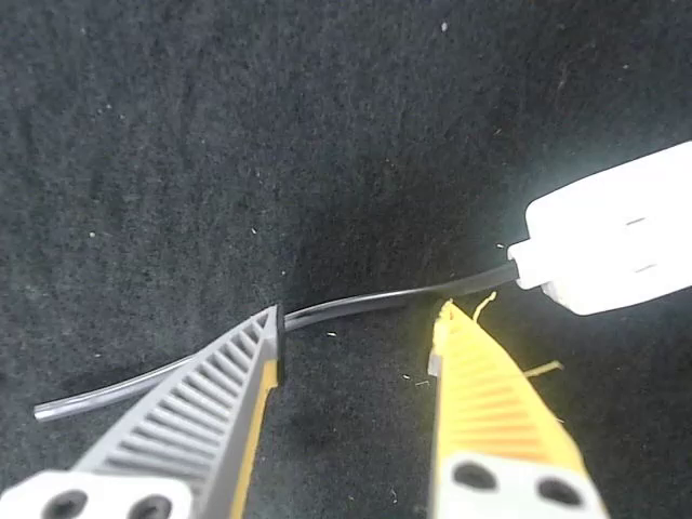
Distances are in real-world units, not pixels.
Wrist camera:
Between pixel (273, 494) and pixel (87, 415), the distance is 59 mm.
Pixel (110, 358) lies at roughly 135 mm from the camera.
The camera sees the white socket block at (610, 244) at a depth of 114 mm.
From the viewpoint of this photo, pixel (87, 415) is 139 mm away.
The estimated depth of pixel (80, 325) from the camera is 132 mm.
